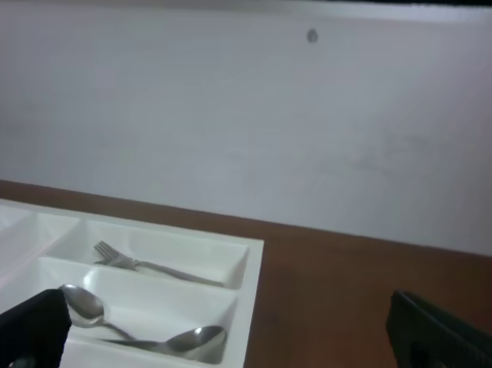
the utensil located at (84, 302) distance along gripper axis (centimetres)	21.1
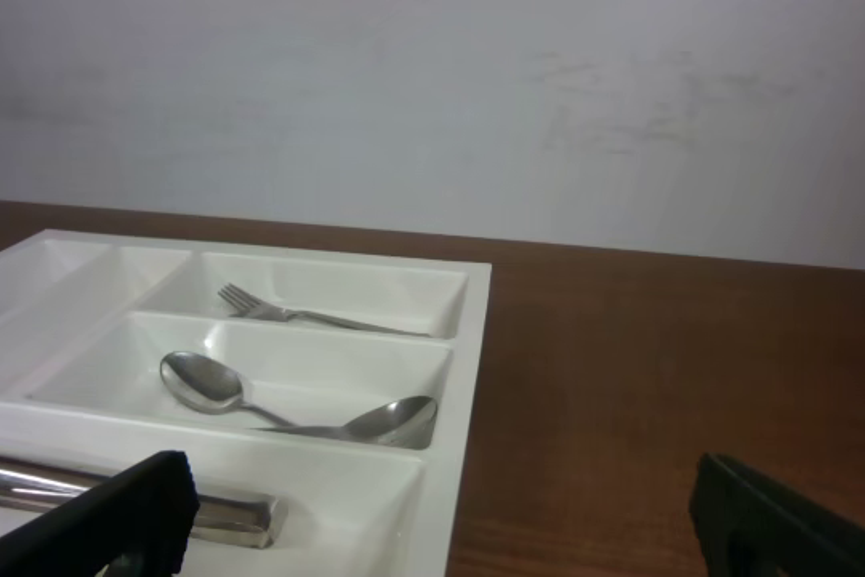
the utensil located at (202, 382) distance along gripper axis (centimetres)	22.8
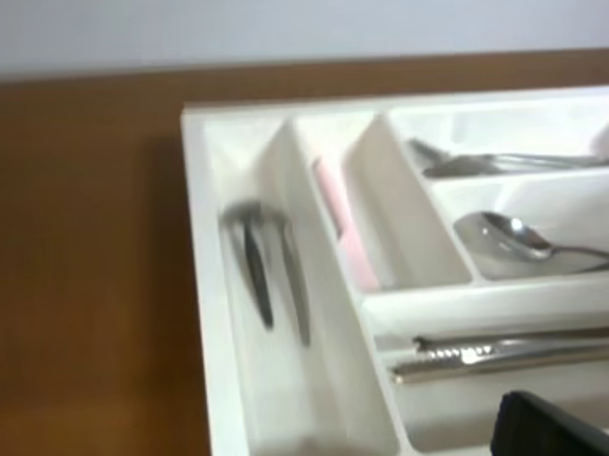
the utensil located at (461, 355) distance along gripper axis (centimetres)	20.0
